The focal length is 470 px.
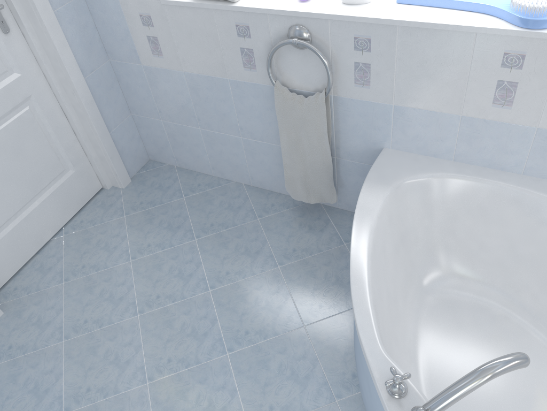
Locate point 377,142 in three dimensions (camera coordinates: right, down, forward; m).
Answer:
(0.44, -0.27, 2.01)

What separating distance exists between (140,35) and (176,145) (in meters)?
0.66

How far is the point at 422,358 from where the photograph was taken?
5.85ft

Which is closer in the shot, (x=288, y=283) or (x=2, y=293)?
(x=288, y=283)

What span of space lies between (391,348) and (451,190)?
2.17 ft

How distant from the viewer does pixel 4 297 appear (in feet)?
7.48

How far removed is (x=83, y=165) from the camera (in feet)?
8.50

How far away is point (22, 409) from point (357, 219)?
151 cm

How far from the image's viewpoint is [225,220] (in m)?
2.45

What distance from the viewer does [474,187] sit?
6.01 ft

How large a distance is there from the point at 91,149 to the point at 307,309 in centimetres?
146

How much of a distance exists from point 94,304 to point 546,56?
2.04 m

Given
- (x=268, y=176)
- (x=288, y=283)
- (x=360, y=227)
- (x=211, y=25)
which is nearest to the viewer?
(x=360, y=227)

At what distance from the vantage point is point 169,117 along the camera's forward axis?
253 cm

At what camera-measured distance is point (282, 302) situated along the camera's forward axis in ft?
6.76

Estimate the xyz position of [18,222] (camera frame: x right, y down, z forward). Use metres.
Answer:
(-1.25, 0.08, 2.32)

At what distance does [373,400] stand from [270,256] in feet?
3.00

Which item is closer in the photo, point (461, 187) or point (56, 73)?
point (461, 187)

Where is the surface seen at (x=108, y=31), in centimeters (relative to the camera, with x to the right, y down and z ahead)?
(-80, -84, 229)

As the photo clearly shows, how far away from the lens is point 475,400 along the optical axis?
1656mm

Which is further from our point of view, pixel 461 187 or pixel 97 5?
pixel 97 5

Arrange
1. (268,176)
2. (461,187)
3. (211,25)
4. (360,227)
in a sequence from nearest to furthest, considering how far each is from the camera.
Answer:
(360,227) < (461,187) < (211,25) < (268,176)

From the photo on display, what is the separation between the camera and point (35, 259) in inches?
95.8
